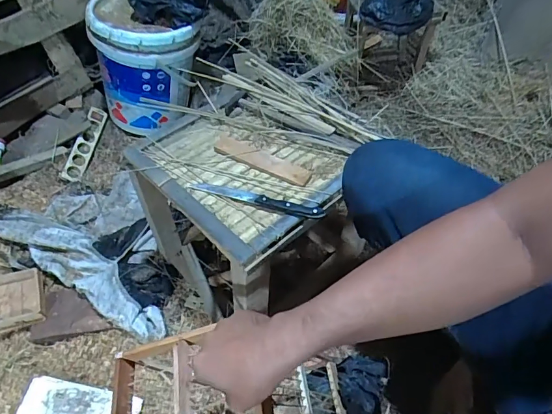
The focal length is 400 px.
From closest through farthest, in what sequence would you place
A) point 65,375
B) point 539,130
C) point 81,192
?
point 65,375 → point 81,192 → point 539,130

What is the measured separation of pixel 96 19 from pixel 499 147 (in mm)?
1241

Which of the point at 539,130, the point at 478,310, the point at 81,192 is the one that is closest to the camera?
the point at 478,310

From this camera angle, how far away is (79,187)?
1.128 meters

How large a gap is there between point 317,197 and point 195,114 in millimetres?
309

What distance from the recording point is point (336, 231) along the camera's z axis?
1006 mm

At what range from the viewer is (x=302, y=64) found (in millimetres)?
1404

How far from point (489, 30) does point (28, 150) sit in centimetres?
163.1

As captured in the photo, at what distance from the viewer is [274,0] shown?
4.678 ft

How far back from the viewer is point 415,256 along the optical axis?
0.376 metres

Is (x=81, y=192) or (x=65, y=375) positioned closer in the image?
(x=65, y=375)

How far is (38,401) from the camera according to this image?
2.556ft

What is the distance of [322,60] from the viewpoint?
1367mm

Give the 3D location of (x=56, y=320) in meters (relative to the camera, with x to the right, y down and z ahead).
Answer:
(-0.482, 0.249, 0.867)

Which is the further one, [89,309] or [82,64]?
[82,64]

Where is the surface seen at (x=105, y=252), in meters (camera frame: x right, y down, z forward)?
(-0.399, 0.107, 0.928)

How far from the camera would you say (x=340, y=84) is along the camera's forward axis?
1373mm

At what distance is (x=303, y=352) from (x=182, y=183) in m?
0.407

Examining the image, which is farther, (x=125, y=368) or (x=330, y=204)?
(x=330, y=204)

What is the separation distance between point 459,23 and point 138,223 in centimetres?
148.0

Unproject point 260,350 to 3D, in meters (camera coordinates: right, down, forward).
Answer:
(-0.015, 0.138, 0.390)

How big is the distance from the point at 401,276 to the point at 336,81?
1.095m

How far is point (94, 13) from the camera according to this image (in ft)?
3.531
